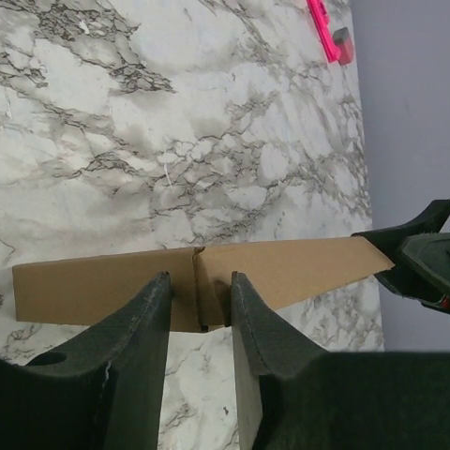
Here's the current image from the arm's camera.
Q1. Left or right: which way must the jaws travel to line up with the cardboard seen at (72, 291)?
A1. I'd say left.

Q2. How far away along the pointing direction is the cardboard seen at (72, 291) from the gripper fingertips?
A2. 0.017 meters ahead.

